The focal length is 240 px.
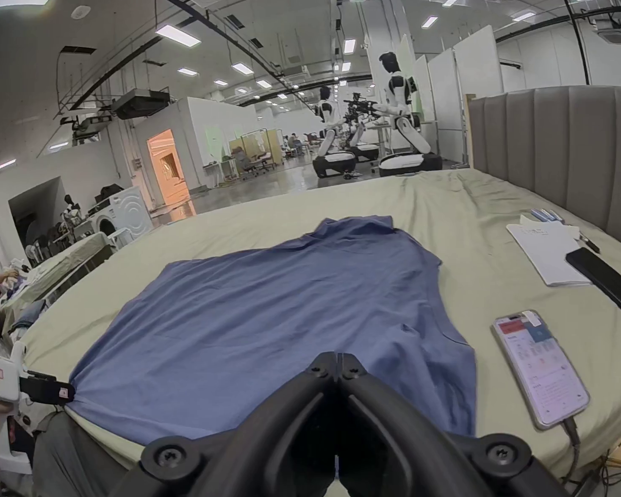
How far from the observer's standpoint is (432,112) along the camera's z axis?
350.8cm

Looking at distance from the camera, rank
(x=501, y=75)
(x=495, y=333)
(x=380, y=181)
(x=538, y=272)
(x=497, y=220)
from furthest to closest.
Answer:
(x=501, y=75), (x=380, y=181), (x=497, y=220), (x=538, y=272), (x=495, y=333)

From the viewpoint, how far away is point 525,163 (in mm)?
554

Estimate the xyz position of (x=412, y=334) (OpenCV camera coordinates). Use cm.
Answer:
(11.4, 9.8, 24.4)

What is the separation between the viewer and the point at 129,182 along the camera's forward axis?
6.17m

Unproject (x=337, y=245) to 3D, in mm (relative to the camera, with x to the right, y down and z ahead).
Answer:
(57, -6, 507)

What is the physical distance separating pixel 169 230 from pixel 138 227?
2.03 m

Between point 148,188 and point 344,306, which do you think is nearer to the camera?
point 344,306

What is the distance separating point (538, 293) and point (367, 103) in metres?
2.44

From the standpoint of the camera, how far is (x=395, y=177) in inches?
41.33

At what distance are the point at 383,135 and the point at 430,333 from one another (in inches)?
184.16

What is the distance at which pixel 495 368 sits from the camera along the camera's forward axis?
0.607 feet

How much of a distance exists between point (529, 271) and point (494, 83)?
8.814 feet

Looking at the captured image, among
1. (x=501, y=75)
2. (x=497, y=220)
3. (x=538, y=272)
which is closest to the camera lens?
(x=538, y=272)

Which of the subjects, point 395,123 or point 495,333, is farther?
point 395,123

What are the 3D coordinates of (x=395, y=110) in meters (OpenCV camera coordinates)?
(0.825, -1.408, 2.094)

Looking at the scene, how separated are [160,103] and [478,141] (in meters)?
8.33

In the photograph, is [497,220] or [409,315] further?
[497,220]

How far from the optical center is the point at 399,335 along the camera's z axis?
251 mm

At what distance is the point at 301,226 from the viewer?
70.4cm

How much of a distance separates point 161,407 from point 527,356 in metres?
0.44

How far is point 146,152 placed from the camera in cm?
659.2

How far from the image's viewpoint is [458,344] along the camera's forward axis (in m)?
0.22
